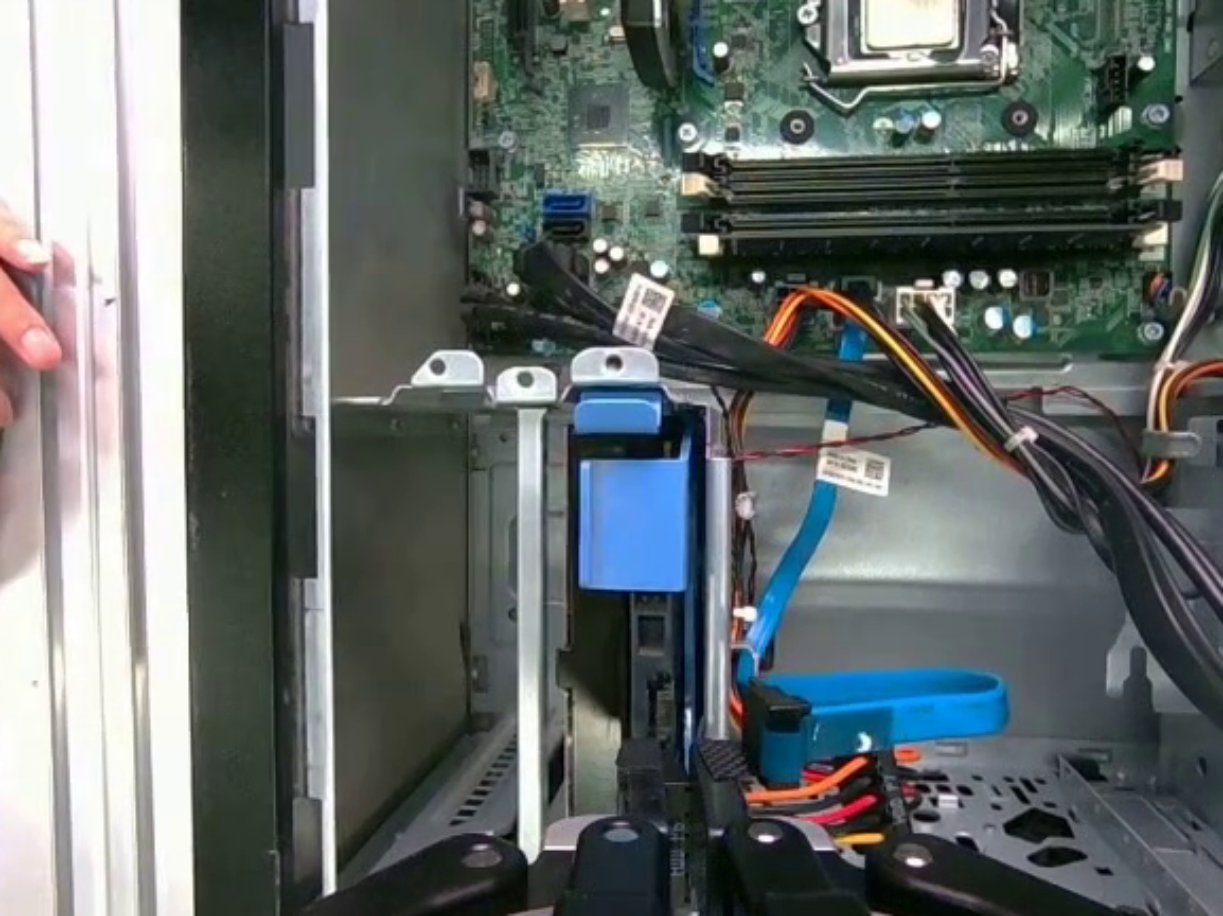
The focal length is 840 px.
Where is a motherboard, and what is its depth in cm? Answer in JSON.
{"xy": [880, 119], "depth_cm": 29.3}
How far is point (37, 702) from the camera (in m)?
0.370
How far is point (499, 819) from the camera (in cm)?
22.6
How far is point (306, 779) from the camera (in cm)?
16.8
